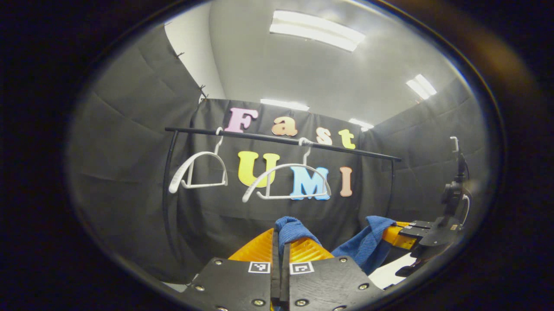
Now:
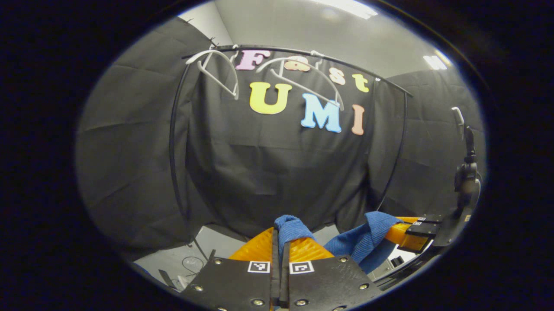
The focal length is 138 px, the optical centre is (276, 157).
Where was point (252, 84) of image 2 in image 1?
[240, 154]
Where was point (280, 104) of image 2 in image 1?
[269, 176]
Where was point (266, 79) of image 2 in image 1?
[254, 148]
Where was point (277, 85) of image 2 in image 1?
[265, 155]
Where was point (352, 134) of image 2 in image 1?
[341, 198]
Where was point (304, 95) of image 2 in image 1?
[292, 167]
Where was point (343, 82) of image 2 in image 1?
[329, 142]
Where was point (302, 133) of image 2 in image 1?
[292, 206]
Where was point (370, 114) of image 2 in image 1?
[358, 173]
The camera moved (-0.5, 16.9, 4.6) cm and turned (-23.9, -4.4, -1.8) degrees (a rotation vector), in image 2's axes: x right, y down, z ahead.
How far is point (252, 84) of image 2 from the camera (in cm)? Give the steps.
Same point in image 1: (240, 154)
Lens distortion: too large to triangulate
Depth ≈ 91.8 cm
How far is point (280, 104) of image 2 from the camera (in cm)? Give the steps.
Same point in image 1: (269, 176)
Lens distortion: too large to triangulate
Depth ≈ 92.7 cm
